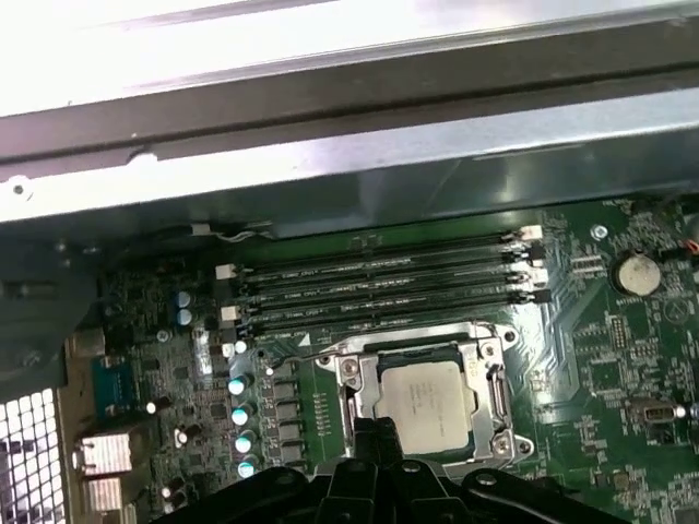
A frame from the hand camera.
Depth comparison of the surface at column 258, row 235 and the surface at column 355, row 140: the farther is the surface at column 258, row 235.
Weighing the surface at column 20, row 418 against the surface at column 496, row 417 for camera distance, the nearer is the surface at column 20, row 418.
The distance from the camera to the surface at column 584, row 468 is 8.4 in.
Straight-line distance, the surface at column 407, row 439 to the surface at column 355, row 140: 6.8 in.
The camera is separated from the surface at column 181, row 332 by 8.8 in.
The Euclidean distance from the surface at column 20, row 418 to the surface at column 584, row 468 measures 10.0 in.
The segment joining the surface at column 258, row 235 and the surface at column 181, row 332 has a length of 2.6 in.
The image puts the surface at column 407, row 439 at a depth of 8.2 in.
